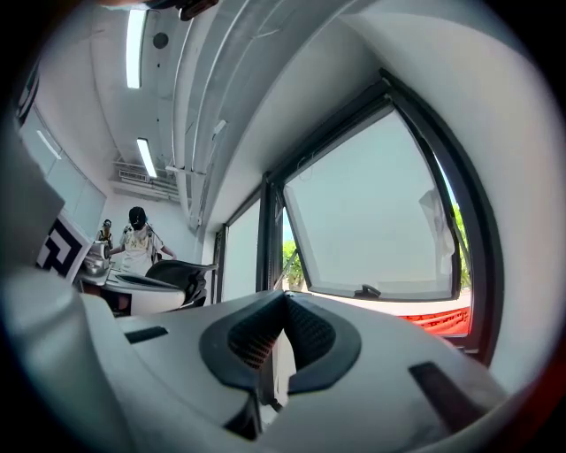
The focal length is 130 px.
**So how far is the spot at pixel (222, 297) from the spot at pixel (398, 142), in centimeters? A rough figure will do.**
284 cm

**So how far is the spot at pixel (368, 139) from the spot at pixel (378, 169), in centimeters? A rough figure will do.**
14 cm

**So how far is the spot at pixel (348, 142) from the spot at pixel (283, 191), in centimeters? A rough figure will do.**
51 cm

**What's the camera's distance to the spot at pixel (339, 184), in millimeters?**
628 mm

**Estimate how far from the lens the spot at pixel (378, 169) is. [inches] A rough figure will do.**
18 in

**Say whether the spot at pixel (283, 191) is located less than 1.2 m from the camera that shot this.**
Yes

